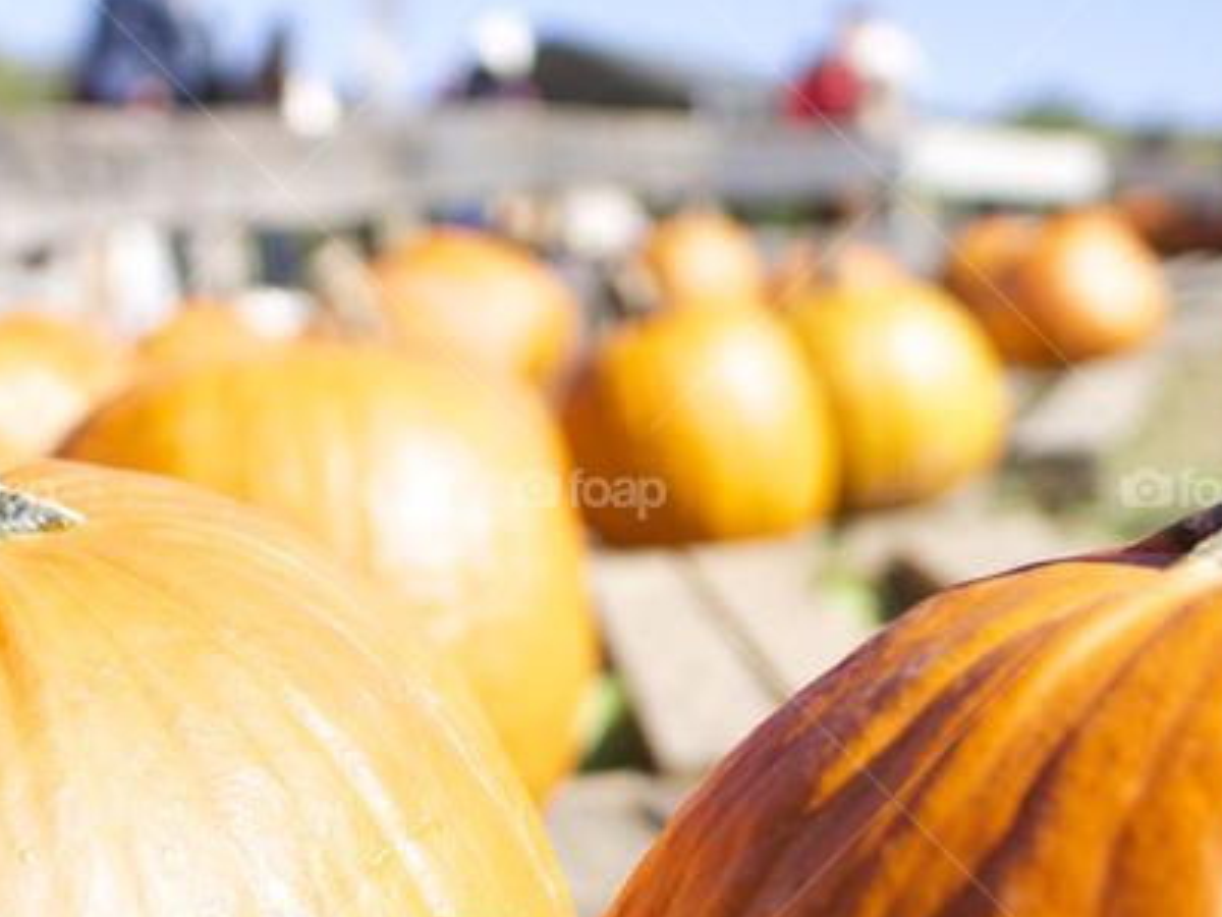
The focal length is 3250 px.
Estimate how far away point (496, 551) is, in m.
1.650
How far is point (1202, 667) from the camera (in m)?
1.043
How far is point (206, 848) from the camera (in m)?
1.116
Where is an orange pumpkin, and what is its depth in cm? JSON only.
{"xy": [401, 505], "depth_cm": 162.3}
